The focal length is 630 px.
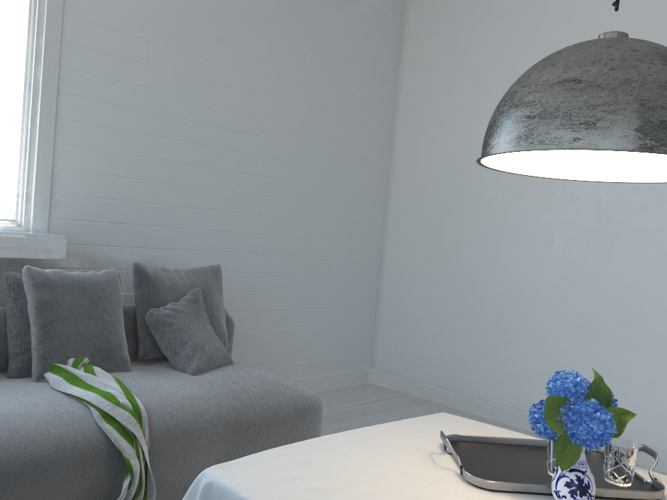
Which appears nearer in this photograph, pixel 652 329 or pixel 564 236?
pixel 652 329

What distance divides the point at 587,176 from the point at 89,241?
3056mm

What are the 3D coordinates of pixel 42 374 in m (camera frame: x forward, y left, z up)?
(3.03, 1.41, -0.60)

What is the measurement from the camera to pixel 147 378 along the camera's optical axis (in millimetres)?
3256

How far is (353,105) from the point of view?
5.45 metres

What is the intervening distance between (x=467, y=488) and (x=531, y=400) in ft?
10.9

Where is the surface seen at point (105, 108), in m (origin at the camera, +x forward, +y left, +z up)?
(3.90, 1.41, 0.87)

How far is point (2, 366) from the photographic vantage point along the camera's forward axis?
10.4 feet

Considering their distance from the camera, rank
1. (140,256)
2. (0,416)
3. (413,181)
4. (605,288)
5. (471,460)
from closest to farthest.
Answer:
1. (471,460)
2. (0,416)
3. (140,256)
4. (605,288)
5. (413,181)

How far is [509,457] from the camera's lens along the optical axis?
1.95 meters

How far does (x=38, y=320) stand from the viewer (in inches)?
122

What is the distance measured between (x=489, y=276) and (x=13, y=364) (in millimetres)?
3474

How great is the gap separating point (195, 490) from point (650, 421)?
355cm

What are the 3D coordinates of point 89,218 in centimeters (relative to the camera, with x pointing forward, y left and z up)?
(388, 150, 19)

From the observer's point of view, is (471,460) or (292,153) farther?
(292,153)

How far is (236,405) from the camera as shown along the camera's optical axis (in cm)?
315

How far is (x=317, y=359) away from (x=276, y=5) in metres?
2.87

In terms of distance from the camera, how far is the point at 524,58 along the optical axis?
4.93 meters

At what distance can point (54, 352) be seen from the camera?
308 cm

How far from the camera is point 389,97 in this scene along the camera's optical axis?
578cm

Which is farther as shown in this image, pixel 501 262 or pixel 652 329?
pixel 501 262

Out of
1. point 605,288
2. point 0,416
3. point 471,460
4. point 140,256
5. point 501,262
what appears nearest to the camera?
point 471,460

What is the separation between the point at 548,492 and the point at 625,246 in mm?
3093
